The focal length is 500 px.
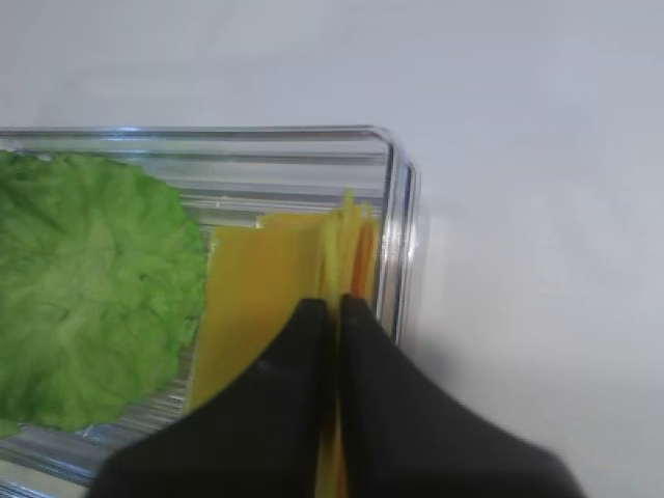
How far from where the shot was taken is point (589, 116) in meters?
0.192

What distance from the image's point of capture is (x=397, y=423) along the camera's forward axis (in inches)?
2.57

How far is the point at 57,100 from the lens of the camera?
0.964 feet

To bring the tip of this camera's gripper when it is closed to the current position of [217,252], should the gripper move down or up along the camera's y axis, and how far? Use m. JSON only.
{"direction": "up", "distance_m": 0.025}

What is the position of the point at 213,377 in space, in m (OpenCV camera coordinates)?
(-0.047, 0.056, 0.197)

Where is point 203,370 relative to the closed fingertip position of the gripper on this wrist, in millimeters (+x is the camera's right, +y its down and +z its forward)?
(-51, 21, 81)

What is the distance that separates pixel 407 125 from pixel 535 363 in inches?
4.23

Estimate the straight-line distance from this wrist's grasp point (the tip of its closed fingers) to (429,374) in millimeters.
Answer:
91

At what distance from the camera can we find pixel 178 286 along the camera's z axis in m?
0.215

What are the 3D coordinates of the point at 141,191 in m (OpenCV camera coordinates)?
(-0.083, -0.018, 0.218)

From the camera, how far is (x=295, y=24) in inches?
9.60

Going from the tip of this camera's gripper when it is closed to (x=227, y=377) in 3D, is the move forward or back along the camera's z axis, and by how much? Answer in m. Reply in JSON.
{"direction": "forward", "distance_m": 0.073}

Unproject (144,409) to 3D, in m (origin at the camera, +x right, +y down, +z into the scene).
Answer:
(-0.080, 0.074, 0.216)

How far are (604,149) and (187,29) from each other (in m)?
0.208

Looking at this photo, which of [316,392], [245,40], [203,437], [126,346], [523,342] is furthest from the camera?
[245,40]

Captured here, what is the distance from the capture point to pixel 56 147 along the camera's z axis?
0.718 feet

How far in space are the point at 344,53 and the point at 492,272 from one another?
0.118 metres

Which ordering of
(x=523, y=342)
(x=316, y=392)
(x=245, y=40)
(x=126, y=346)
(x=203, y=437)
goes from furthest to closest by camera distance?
(x=245, y=40)
(x=126, y=346)
(x=523, y=342)
(x=316, y=392)
(x=203, y=437)

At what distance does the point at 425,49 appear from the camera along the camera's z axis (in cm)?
21.9

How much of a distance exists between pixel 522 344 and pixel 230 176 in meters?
0.146

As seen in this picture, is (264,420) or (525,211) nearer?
(264,420)

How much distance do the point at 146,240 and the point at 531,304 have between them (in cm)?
15.9

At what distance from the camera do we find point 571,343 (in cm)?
18.4

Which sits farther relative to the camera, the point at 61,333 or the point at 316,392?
the point at 61,333

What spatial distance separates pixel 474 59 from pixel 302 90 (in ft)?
0.255

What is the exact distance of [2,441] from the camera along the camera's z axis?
23.4cm

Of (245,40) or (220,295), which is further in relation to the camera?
(245,40)
